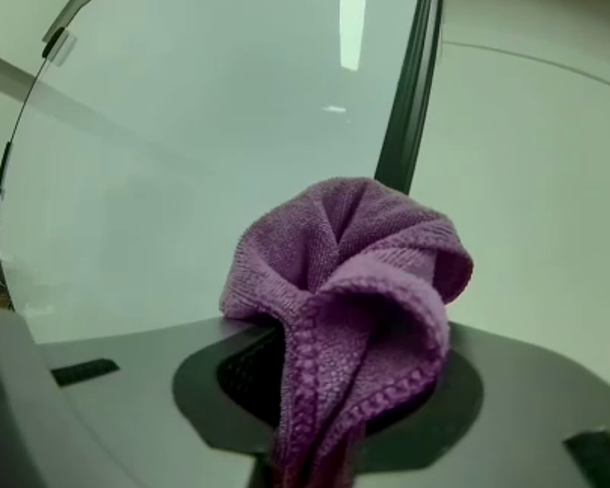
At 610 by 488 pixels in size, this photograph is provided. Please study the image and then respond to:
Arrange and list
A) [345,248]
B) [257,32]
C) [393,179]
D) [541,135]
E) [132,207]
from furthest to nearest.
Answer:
[541,135] > [132,207] > [257,32] > [393,179] > [345,248]

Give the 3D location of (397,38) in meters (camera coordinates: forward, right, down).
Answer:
(0.109, 0.062, -0.140)

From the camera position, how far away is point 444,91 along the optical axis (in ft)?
2.141

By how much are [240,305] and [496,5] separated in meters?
1.519

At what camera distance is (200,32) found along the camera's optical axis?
0.546 feet

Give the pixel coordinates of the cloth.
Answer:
(348, 296)

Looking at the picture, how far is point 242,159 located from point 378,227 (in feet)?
0.351

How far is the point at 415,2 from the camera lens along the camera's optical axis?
100 mm

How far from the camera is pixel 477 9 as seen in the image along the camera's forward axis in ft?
1.721

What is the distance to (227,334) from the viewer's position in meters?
0.075

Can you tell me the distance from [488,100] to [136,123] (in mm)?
1040

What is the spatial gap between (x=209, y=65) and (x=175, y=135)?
0.233 ft

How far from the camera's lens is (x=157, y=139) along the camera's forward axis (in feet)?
0.584

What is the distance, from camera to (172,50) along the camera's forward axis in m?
0.178

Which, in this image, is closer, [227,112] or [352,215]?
[352,215]

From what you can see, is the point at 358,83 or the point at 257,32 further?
the point at 257,32

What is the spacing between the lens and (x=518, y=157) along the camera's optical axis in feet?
1.838

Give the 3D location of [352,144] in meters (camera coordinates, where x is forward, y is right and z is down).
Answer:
(0.123, 0.028, -0.058)
